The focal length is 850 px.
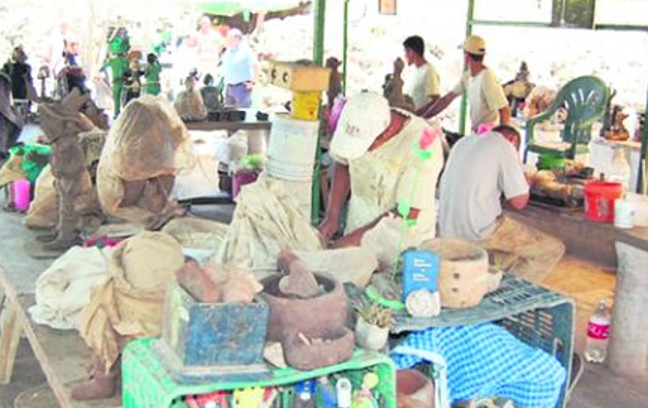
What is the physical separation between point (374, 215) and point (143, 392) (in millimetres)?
2091

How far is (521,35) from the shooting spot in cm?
1983

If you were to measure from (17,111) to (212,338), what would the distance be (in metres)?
5.64

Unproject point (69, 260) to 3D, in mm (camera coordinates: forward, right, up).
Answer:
(3437, -1024, -227)

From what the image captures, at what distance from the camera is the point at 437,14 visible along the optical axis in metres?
20.4

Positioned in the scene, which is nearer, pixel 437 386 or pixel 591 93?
pixel 437 386

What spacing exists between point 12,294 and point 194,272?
1817 mm

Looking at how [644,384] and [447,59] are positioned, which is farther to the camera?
[447,59]

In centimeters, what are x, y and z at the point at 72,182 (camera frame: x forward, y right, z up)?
(444, -130, 11)

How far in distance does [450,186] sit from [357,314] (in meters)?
2.37

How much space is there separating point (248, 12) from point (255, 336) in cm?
1130

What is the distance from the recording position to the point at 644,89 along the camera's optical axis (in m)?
17.3

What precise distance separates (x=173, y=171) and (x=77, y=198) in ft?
1.71

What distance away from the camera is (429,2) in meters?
20.1

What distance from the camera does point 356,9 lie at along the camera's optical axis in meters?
17.6

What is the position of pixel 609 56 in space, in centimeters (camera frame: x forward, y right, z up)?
(1906, 637, 329)

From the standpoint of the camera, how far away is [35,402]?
3.87 meters

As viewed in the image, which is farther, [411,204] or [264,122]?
[264,122]

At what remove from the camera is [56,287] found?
3343 millimetres

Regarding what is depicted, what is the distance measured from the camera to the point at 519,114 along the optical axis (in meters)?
10.9

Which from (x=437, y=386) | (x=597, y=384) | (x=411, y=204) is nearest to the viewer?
(x=437, y=386)

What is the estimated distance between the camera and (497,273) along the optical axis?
10.4 ft

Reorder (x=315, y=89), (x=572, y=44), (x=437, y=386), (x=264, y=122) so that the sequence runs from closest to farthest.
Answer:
(x=437, y=386)
(x=315, y=89)
(x=264, y=122)
(x=572, y=44)
